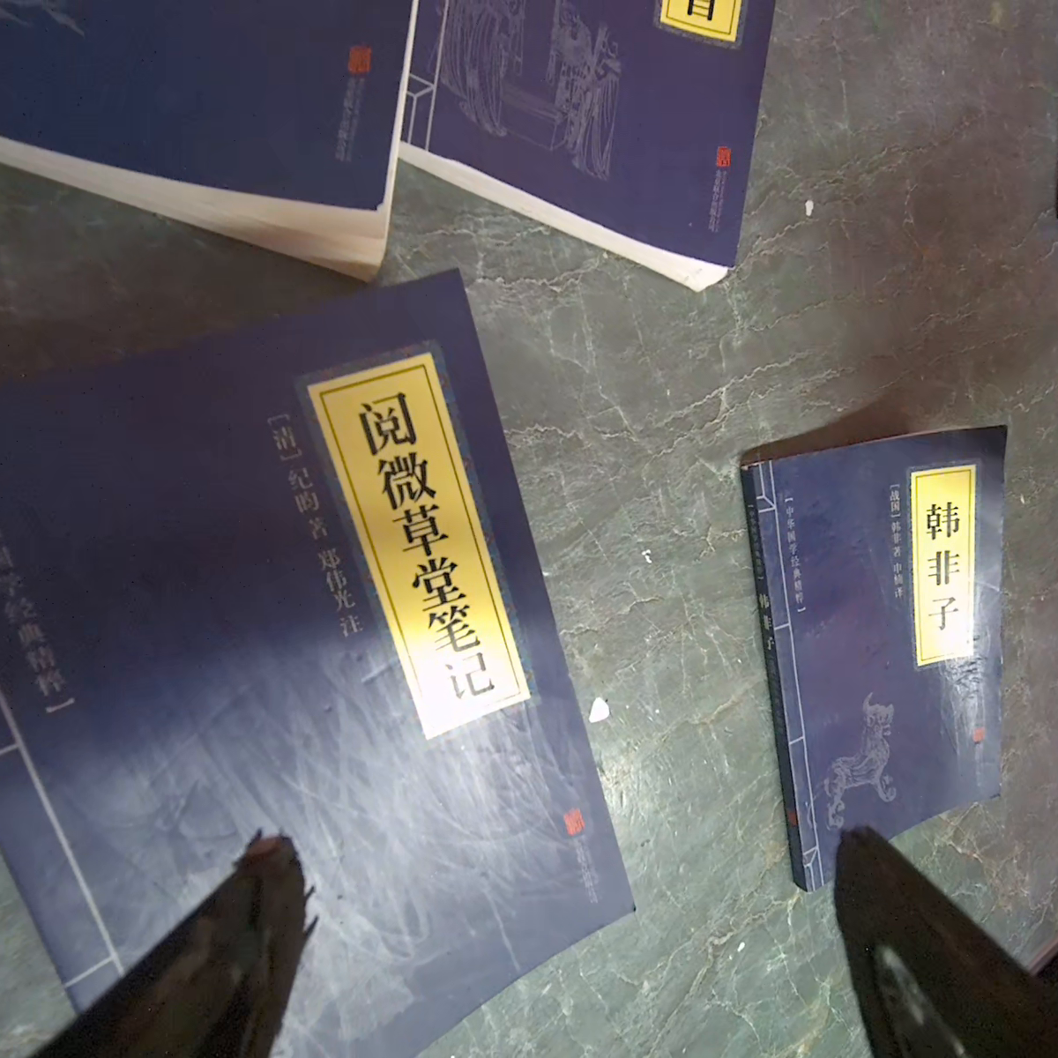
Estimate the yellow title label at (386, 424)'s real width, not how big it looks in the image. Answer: 0.029 m
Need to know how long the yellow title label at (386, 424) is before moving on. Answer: 0.090 m
